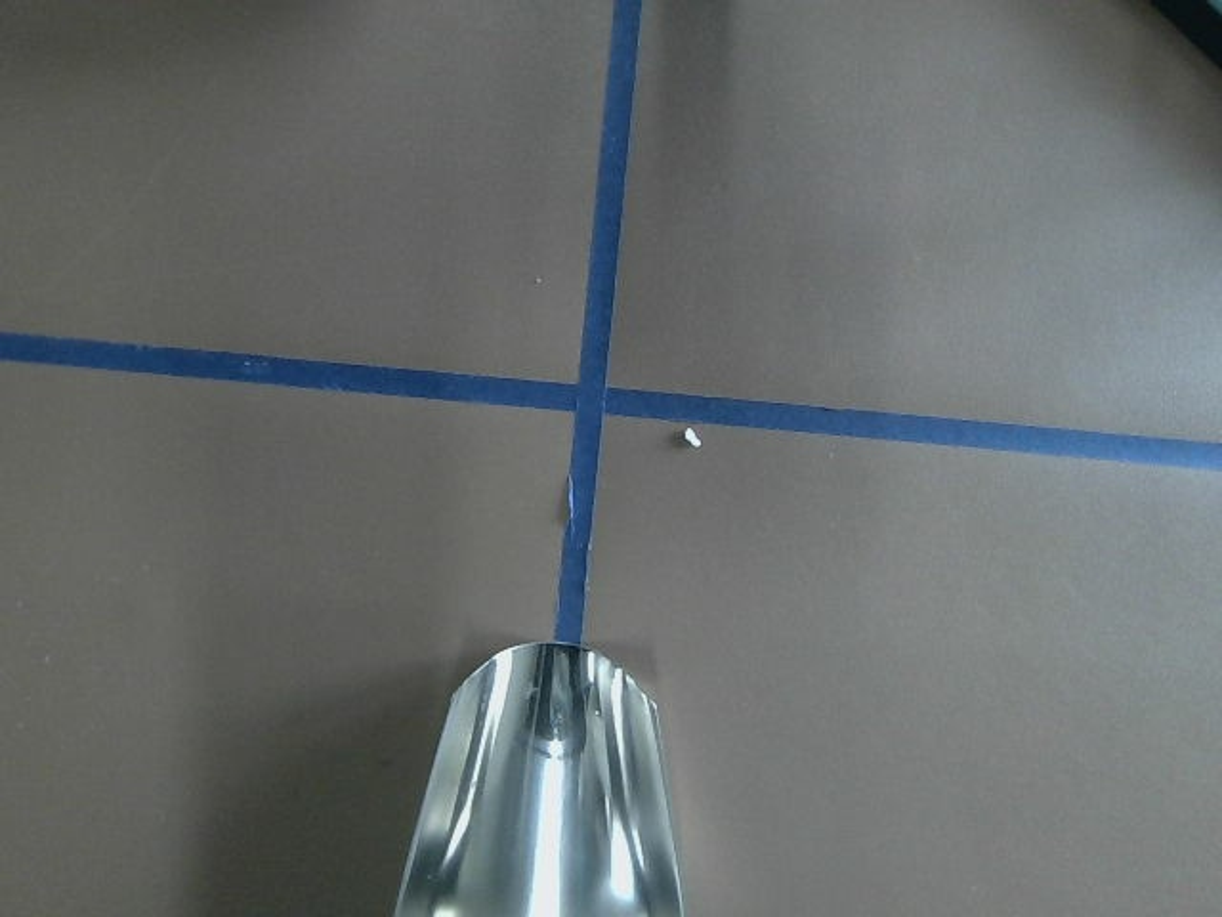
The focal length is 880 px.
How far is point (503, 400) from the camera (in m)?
0.319
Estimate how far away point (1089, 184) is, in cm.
32.6
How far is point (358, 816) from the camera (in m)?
0.319
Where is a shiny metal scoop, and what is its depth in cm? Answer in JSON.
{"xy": [545, 816], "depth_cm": 29.9}
